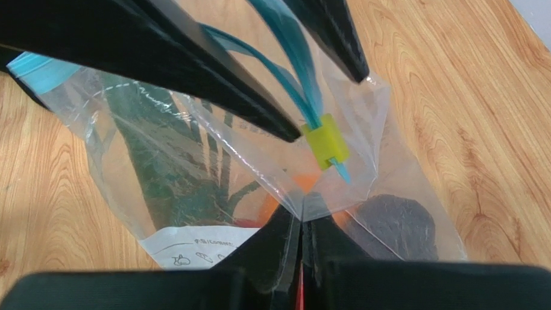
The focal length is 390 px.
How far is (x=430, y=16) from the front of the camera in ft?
1.478

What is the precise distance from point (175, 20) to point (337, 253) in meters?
0.060

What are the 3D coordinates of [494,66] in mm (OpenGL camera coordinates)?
(235, 95, -400)

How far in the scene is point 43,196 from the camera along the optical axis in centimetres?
41.6

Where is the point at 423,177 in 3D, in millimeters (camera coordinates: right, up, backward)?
(138, -20, -353)

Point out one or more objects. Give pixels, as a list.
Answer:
- yellow slider [325, 143]

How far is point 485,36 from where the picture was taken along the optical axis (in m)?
0.423

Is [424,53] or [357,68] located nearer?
[357,68]

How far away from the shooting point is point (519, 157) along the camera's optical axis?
34.7cm

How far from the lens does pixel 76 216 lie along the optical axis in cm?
39.6

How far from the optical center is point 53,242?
15.24 inches

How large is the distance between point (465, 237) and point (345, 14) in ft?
0.945

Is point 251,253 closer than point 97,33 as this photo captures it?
No

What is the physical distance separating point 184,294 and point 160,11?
5.4 centimetres

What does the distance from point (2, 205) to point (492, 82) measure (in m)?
0.527

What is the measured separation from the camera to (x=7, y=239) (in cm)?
39.8

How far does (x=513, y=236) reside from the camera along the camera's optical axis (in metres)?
0.314
